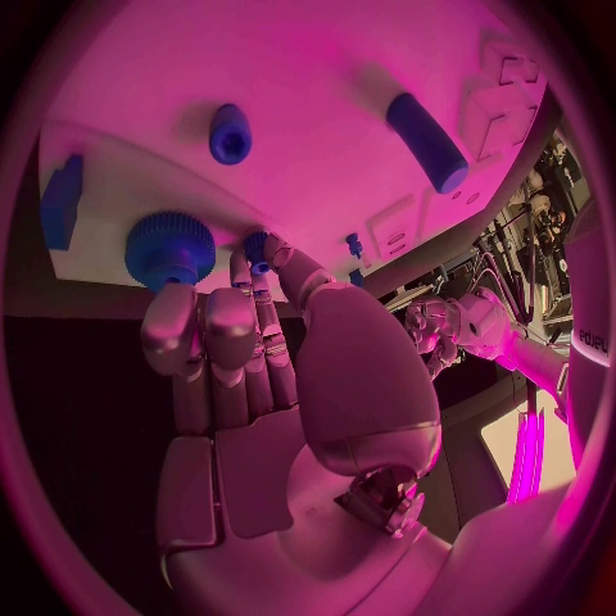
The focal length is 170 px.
**Question:** How far is the blue knurled wheel seen at 170,248 away from the spot at pixel 361,137? A rough figure will do.
**Answer:** about 12 cm

**Question:** Estimate how far the blue cylinder seen at 429,140 lies from the small blue peg seen at 256,245 in the physical scene. A rough figure will do.
**Answer:** about 11 cm

**Question:** Quick one: depth of the blue cylinder seen at 429,140? A rough figure will do.
**Answer:** about 4 cm

**Question:** Which has the larger depth value, the small blue peg seen at 256,245 or the spot at pixel 384,152?
**Answer:** the small blue peg seen at 256,245

**Question:** How do the blue knurled wheel seen at 170,248 and the small blue stud seen at 229,132 compare, which is closer to the camera?
**Answer:** the small blue stud

